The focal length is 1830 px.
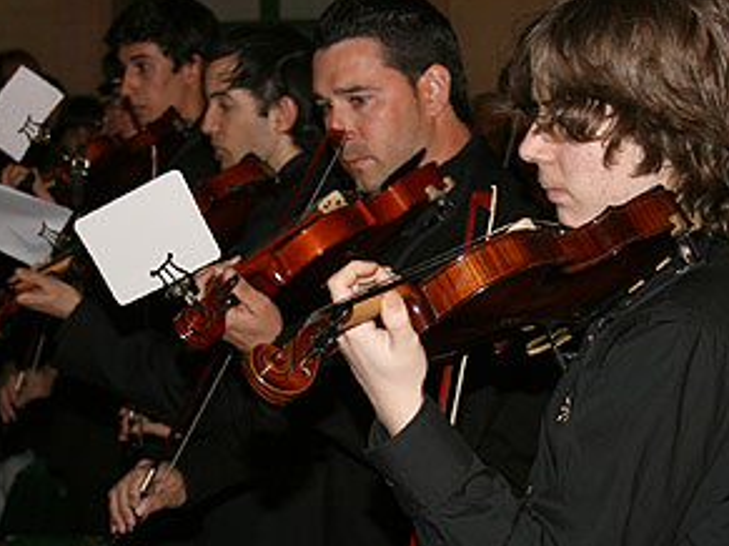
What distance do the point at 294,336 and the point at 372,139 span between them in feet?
4.49

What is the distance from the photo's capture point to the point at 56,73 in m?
11.7

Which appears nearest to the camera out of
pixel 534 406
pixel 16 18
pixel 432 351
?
pixel 432 351

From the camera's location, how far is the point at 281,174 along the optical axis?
14.9ft

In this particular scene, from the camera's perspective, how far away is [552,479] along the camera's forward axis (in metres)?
2.24

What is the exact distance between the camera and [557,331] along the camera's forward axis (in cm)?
264

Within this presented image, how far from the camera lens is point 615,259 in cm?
235

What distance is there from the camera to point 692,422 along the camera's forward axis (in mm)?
2184

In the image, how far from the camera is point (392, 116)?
12.9 feet

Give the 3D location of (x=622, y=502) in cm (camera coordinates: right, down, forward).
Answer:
(31, 27, 216)

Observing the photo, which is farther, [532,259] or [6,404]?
[6,404]

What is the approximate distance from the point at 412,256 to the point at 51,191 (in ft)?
8.74

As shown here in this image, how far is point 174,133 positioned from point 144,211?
209 cm

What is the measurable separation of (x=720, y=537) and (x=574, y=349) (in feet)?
2.23

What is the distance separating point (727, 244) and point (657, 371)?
320 millimetres

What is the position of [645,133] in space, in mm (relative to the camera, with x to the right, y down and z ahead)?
(368, -182, 2386)

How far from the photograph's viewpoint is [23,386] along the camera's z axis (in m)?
6.29

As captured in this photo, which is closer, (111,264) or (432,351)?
(432,351)

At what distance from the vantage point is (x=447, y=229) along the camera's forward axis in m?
3.60

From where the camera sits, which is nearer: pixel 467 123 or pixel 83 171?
pixel 467 123

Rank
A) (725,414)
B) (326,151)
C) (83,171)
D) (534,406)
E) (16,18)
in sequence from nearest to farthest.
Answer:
(725,414) < (534,406) < (326,151) < (83,171) < (16,18)

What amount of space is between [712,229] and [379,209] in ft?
3.58

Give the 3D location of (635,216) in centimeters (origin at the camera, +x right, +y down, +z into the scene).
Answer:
(35, -7, 236)
